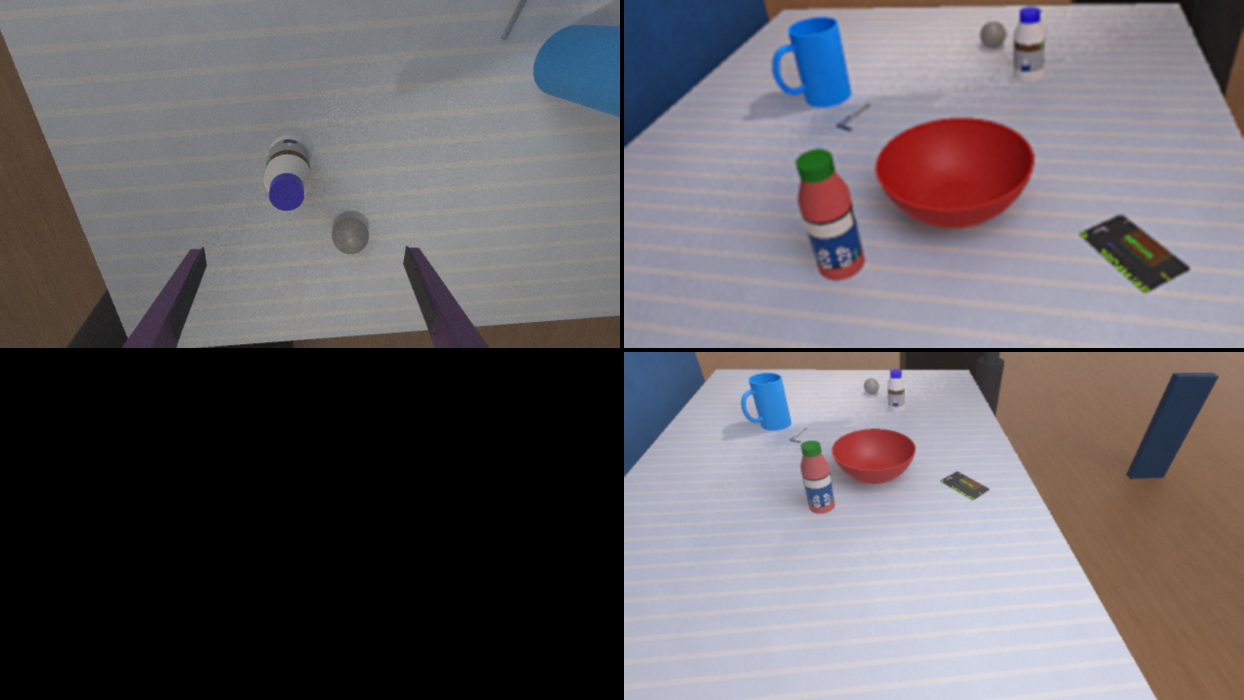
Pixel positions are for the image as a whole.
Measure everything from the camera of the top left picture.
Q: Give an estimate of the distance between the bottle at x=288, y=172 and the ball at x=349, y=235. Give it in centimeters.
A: Just about 12.3 centimeters.
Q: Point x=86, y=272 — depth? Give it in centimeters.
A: It's about 125.7 centimeters away.
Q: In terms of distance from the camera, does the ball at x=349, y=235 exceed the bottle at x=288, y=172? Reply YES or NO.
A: YES
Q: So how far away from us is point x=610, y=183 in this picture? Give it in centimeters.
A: Roughly 40.5 centimeters from the viewpoint.
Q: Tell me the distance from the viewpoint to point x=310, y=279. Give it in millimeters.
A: I'd estimate 452 millimeters.
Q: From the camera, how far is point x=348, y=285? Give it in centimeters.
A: About 45.8 centimeters.
